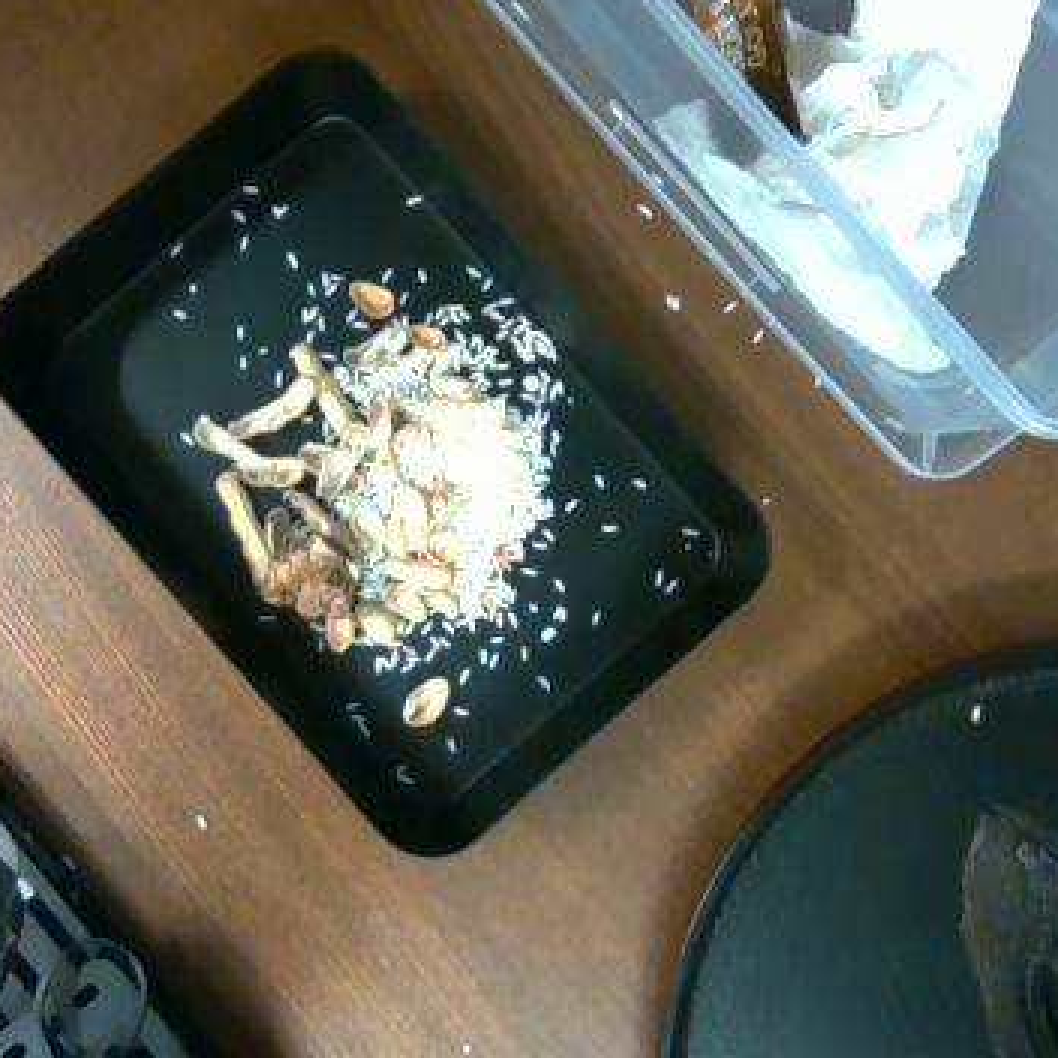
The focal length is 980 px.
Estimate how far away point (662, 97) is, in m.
0.389
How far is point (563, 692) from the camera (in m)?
0.405
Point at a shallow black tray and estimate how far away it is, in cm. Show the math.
Pixel: (118, 356)
Edges: (145, 180), (608, 717)
Apparent size = √((608 − 145)² + (717 − 180)²) = 709 px
Real size ≈ 27.6 cm
Depth = focal length × real size ÷ apparent size = 980 × 27.6 ÷ 709 = 38.1 cm
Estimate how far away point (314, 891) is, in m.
0.402
